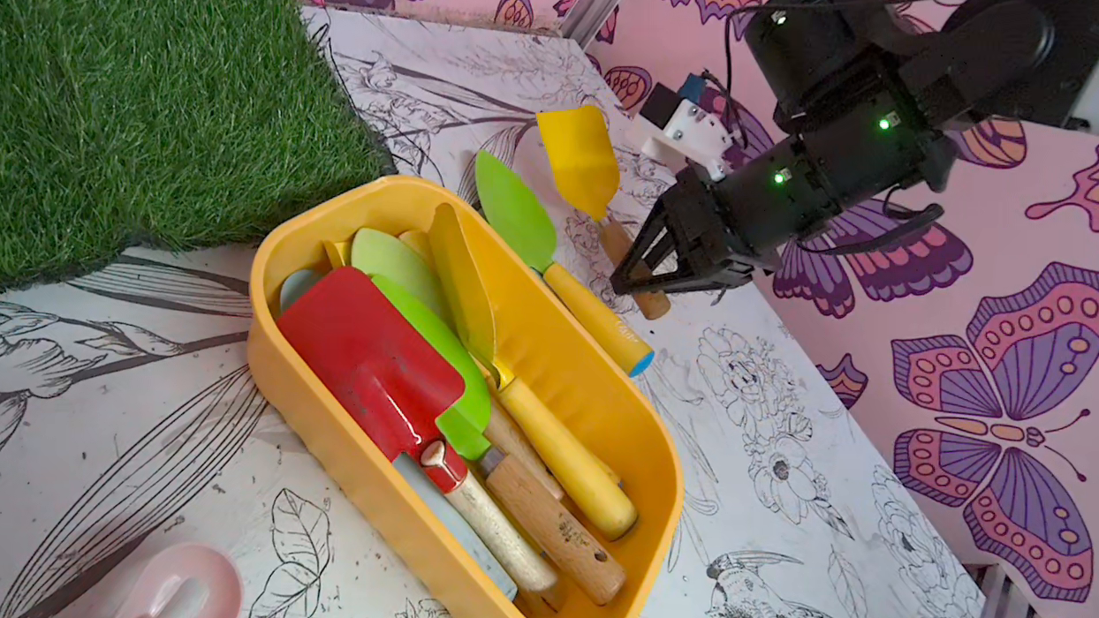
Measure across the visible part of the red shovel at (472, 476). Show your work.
Actual span: about 18.4 cm
Opposite edges: (315, 286), (557, 579)
Span in the image = sqrt((557 - 315)^2 + (579 - 286)^2) = 380 px
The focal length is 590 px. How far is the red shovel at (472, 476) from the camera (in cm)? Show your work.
Distance from the camera = focal length * actual span / span in the image = 590 * 18.4 / 380 = 28.6 cm
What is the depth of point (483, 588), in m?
0.242
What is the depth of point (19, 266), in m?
0.268
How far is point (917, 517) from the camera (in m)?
0.557
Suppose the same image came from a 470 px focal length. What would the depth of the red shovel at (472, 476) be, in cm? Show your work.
Distance from the camera = focal length * actual span / span in the image = 470 * 18.4 / 380 = 22.8 cm
